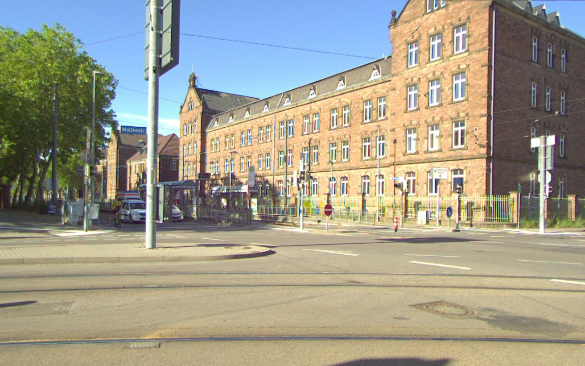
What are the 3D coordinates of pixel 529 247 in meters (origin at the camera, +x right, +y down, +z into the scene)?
(7.71, 2.05, 15.31)

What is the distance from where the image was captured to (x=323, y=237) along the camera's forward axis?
16.1m

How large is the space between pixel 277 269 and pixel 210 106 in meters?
72.5

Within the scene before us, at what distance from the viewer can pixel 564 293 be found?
7520mm

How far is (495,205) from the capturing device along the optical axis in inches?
1464

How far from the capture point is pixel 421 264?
10.2 m

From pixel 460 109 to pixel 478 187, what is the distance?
6390mm

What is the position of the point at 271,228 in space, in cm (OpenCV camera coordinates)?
(-107, 212, 2136)

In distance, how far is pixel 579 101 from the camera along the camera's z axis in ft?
154

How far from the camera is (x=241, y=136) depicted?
68.0m

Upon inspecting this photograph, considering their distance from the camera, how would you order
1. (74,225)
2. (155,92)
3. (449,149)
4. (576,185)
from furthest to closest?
(576,185), (449,149), (74,225), (155,92)

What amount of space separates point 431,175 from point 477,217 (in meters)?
6.28

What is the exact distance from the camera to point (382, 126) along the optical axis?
45.9 metres

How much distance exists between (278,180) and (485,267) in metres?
50.2

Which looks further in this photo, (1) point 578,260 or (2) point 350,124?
(2) point 350,124

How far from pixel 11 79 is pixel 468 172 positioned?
1497 inches

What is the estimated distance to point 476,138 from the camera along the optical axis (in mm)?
36146

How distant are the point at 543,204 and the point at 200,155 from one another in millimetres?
53720

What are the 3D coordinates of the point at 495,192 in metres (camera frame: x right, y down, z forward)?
(16.23, 0.78, 37.35)

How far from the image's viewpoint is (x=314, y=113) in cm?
5519

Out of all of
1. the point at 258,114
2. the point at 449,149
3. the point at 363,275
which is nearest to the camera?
the point at 363,275

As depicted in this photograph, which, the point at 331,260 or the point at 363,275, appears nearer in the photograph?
the point at 363,275

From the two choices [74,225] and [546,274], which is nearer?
[546,274]
